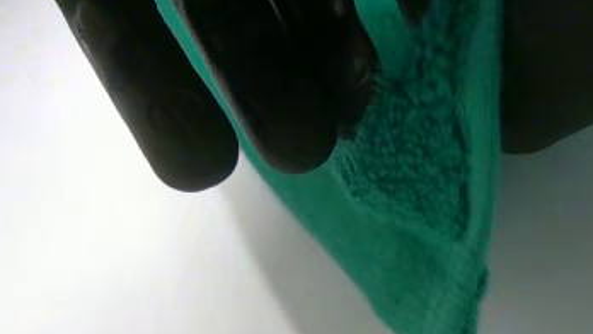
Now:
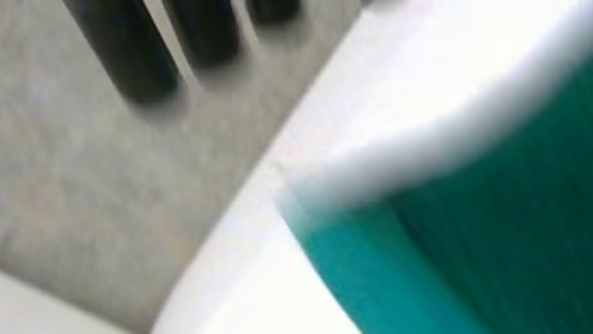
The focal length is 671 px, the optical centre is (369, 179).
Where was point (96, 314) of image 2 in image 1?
out of view
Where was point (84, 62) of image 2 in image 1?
out of view
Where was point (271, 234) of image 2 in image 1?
out of view
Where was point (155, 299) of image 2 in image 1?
out of view
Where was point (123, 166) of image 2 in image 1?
out of view
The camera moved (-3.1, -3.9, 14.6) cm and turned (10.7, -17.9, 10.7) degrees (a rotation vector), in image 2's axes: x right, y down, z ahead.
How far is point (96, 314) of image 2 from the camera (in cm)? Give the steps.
In image 1: out of view, so can't triangulate
Depth: about 57.8 cm
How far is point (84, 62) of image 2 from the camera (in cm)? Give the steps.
In image 1: out of view, so can't triangulate
Depth: about 51.8 cm
